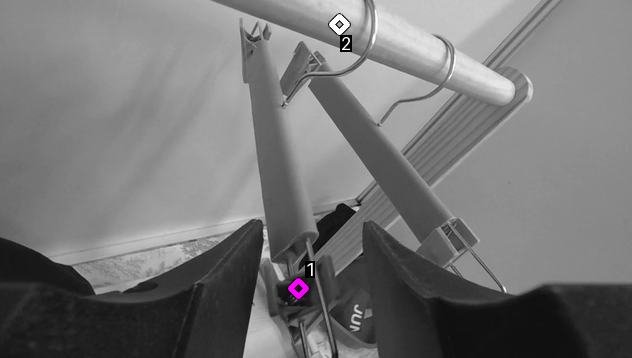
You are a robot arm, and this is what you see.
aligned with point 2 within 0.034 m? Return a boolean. False
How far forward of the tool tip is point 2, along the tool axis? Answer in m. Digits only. 0.067
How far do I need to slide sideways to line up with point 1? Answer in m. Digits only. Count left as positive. 0.006
